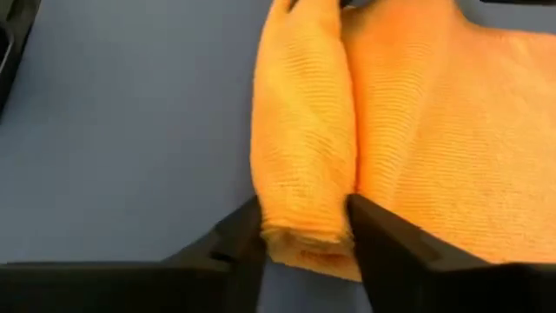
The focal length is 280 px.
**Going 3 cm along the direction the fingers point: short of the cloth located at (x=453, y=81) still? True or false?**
true

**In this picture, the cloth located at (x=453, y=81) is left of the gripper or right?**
right

